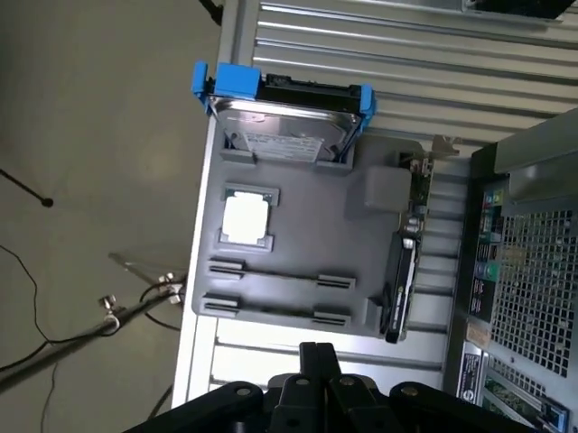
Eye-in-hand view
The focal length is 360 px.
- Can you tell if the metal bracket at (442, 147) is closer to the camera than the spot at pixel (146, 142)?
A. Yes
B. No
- A.
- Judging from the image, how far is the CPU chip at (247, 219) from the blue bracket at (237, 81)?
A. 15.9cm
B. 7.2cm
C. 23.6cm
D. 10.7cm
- A.
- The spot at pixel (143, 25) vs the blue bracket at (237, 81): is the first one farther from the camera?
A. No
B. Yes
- B.
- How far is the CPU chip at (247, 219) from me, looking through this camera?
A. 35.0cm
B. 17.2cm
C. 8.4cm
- A.
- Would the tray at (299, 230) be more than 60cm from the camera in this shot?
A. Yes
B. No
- B.
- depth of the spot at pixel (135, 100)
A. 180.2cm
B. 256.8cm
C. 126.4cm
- C.
